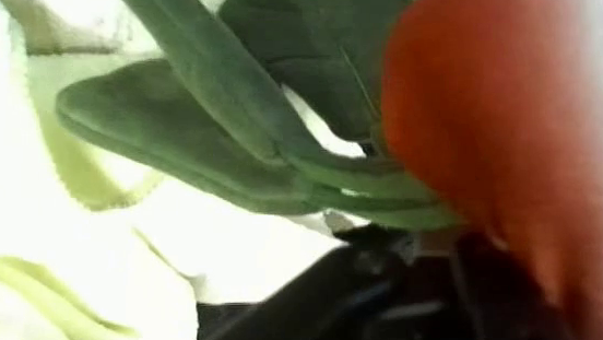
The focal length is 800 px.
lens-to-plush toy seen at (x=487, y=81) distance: 4.9 inches.
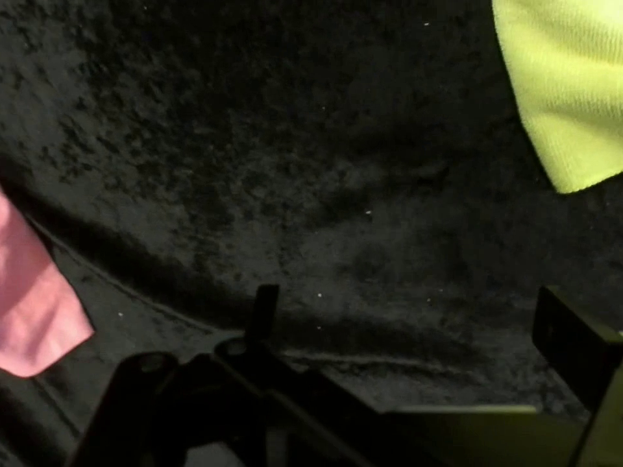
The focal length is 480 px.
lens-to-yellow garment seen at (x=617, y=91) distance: 8.5 inches.
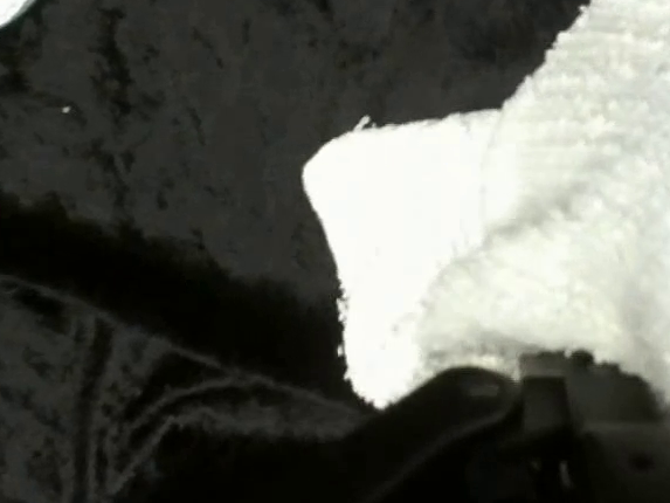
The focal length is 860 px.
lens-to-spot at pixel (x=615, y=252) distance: 5.1 inches.
